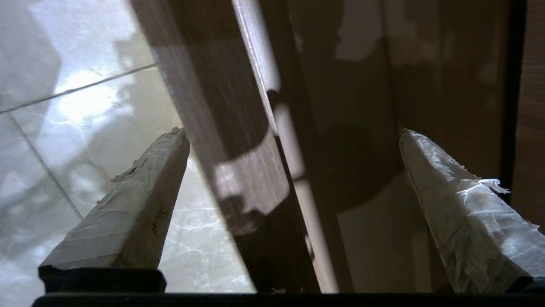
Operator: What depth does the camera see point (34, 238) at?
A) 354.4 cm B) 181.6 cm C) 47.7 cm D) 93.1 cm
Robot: C
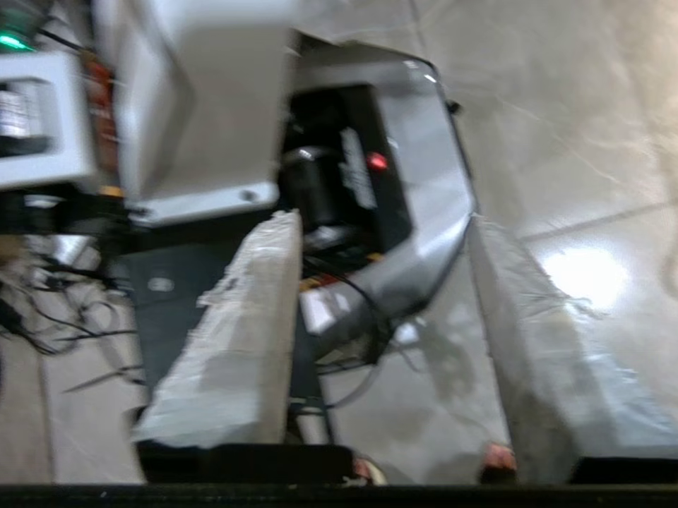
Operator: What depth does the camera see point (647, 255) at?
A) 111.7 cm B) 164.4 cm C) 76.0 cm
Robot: C
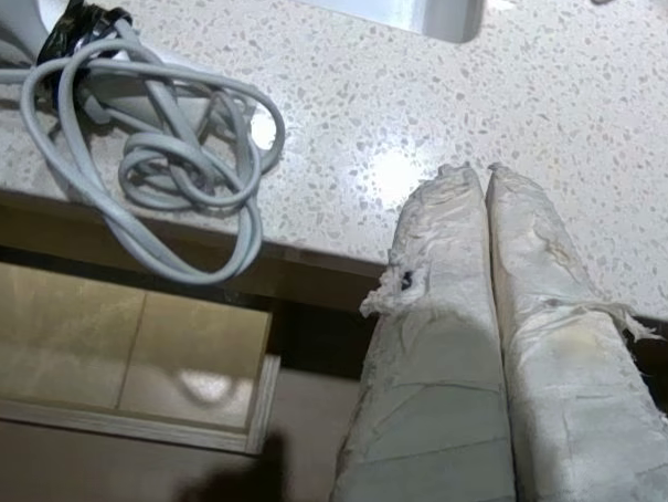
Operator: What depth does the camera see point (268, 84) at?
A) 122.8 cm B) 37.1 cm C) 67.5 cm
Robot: B
